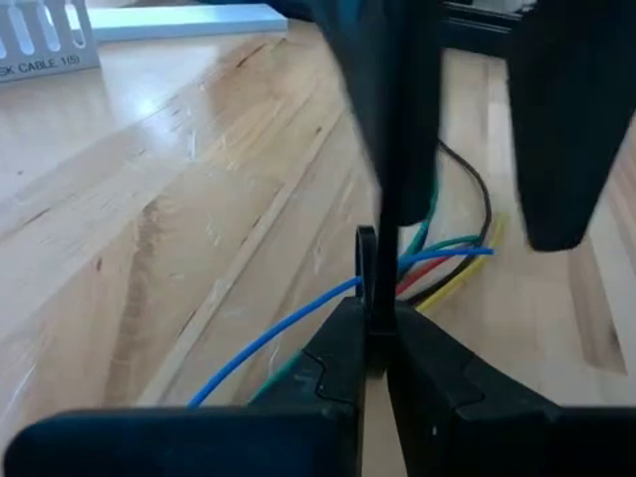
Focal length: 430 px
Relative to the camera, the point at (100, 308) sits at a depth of 14.3 cm.
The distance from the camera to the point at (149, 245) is 16.5 cm.
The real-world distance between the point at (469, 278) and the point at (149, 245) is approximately 12.3 cm.
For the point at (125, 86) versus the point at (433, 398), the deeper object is the point at (125, 86).
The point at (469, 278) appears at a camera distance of 16.3 cm.
